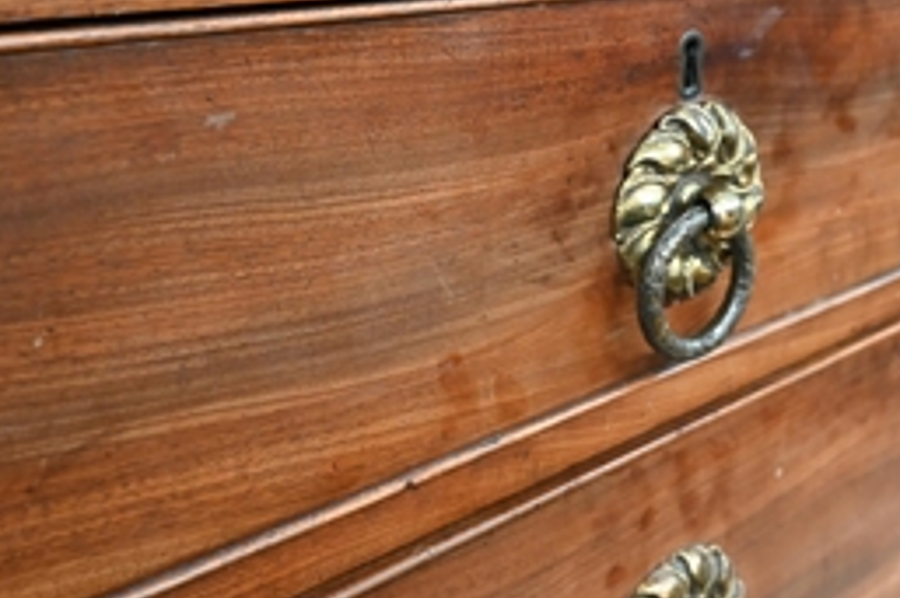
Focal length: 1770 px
Determine the length of the brass hardware seen at [688, 222]. (in mm) -> 90 mm
What's the camera depth reading for the brass hardware seen at [688, 222]? (in mm) -> 603 mm
I'm about to grab the brass hardware seen at [688, 222]. How wide is it? (in mm) -> 47 mm
